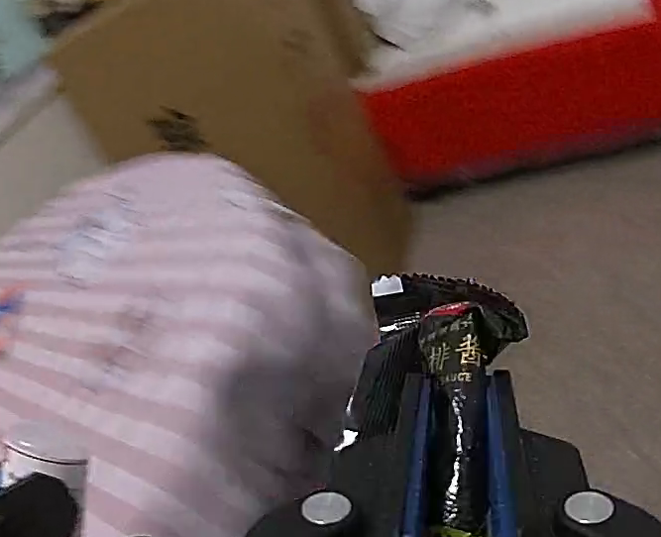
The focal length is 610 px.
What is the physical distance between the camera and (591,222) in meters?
1.23

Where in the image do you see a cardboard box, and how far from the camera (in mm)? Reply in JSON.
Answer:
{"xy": [236, 73], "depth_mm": 1035}

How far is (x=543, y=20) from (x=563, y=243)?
0.50 meters

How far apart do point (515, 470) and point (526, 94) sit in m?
1.31

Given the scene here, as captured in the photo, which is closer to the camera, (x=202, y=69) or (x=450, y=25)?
(x=202, y=69)

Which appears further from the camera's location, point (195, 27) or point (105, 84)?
point (105, 84)

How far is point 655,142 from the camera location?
131.9cm

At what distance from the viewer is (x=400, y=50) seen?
1395mm

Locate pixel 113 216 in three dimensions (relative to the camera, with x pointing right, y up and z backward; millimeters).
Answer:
(-178, 40, -475)

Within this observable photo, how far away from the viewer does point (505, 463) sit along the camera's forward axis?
0.09m

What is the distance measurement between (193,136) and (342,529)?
112.8cm

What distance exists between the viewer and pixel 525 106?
128.9cm

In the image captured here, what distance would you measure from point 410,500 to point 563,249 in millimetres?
1234

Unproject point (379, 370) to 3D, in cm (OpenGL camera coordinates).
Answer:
(0.9, -2.0, -12.0)

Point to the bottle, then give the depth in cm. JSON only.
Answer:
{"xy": [46, 461], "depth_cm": 13.4}

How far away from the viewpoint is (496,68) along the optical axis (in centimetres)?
125.0

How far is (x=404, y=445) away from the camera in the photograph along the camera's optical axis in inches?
3.82

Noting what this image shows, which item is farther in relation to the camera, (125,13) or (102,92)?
(102,92)

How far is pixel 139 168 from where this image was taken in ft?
1.75

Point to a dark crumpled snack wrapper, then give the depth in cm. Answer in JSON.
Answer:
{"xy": [454, 361], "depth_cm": 11.6}

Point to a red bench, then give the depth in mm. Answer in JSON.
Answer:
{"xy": [533, 93], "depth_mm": 1263}
